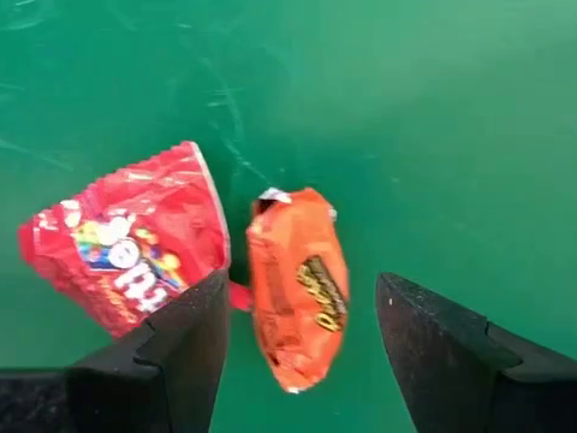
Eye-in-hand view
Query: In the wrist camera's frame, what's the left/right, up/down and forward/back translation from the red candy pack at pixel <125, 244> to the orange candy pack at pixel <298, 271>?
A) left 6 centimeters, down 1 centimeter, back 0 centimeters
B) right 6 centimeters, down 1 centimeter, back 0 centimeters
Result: B)
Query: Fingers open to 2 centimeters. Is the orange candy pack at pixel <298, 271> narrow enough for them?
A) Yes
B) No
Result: B)
